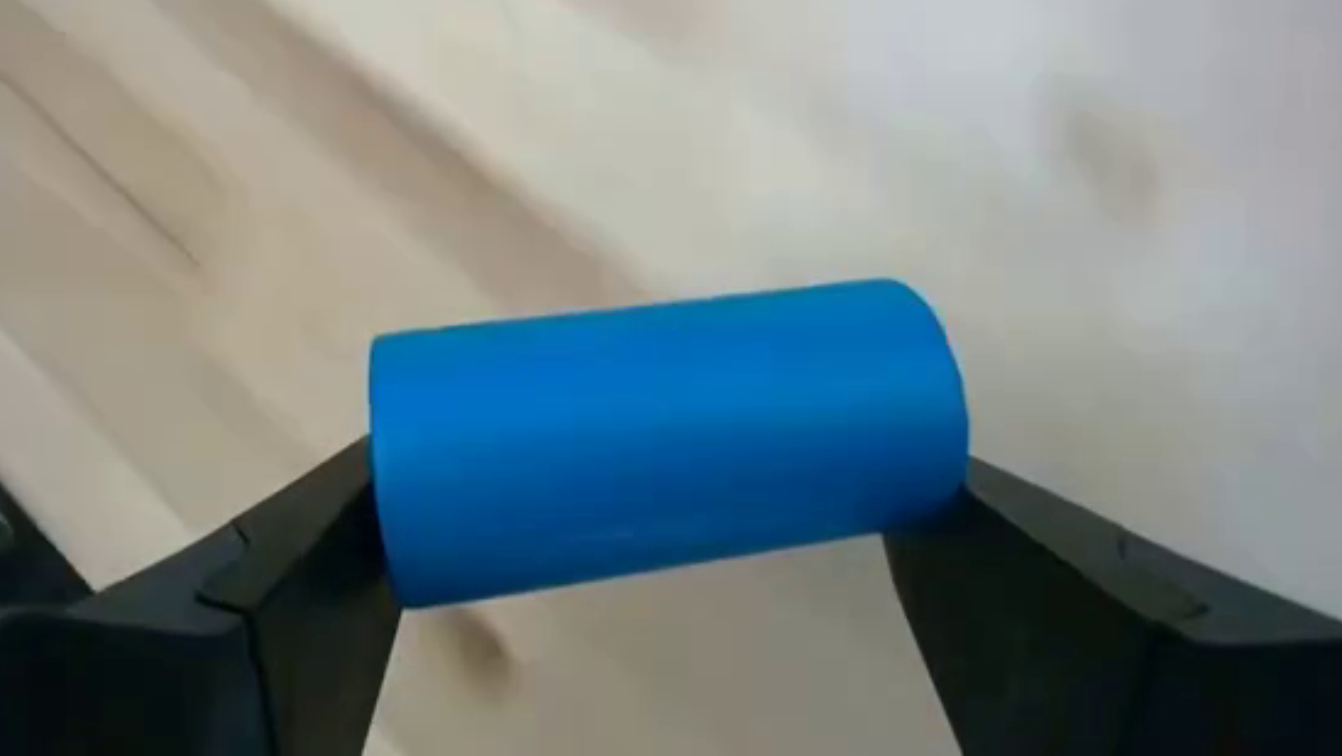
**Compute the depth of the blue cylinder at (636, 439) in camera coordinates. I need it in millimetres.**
81 mm

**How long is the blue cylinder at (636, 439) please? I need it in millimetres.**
63 mm

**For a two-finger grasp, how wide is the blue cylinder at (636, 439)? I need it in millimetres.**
28 mm

